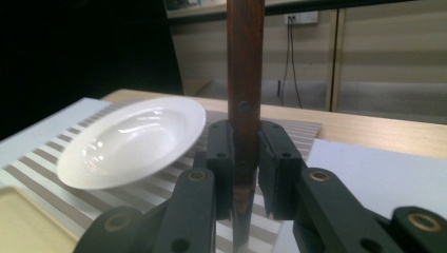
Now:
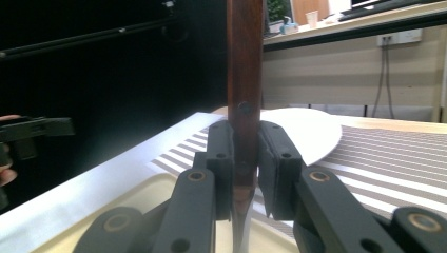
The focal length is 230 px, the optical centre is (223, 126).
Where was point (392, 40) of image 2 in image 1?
[296, 20]
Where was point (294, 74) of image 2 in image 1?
[212, 49]
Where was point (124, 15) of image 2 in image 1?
out of view
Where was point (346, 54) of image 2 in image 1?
hidden
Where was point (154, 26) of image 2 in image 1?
out of view
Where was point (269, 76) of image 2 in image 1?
[188, 50]
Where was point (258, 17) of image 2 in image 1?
moved
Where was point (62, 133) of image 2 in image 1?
out of view
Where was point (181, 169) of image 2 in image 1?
[39, 176]
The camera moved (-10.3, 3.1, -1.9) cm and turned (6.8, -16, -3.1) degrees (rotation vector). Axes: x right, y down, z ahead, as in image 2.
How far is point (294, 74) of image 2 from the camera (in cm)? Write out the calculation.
Match in image 1: (212, 49)
Lens distortion: small
With the camera's turn undone = (212, 49) rotated by (-6.8, 16, 3.1) degrees = (280, 78)
Shift in x = 280 − 294 = -14 px
Pixels from centre = 280 − 223 = 57 px
Depth = (focal length × move right − pixels from centre × move ahead) ÷ shift = (230 × (-10.3) − 57 × (-1.9)) ÷ (-14) = (-2369 − (-108.3)) ÷ (-14) = -2260.7 ÷ (-14) = 161.5 cm
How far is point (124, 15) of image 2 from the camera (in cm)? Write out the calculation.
Match in image 1: out of view, so can't triangulate
Depth by eye ≈ 102.1 cm
